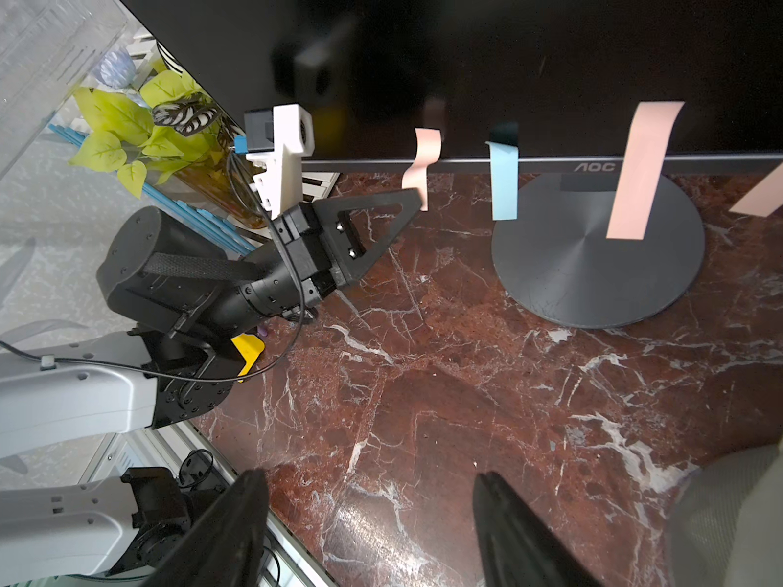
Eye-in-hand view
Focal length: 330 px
1. how far is the monitor near <519, 60> in front of gripper along the direction its pointing
Report lengths in m. Reply in plain English.
That'd be 0.154 m.
2. left shift needed to align gripper with the monitor near <519, 60>? Write 1 for yes and 0 for no.
0
